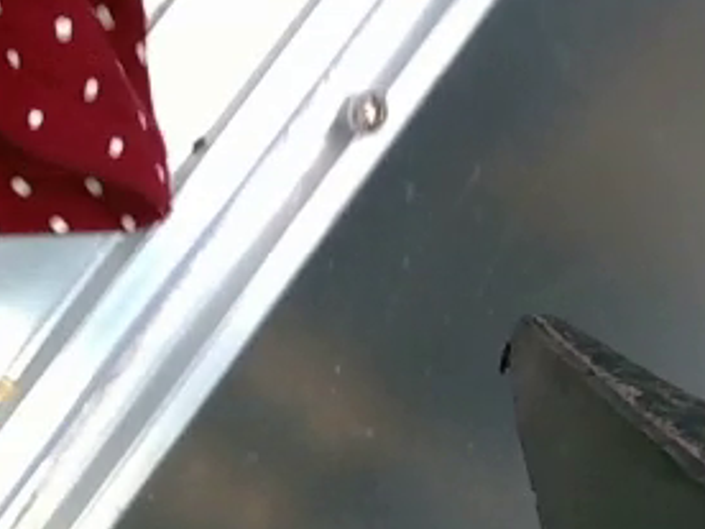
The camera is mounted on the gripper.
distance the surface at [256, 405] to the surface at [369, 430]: 39 mm
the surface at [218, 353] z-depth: 255 mm
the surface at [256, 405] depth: 265 mm
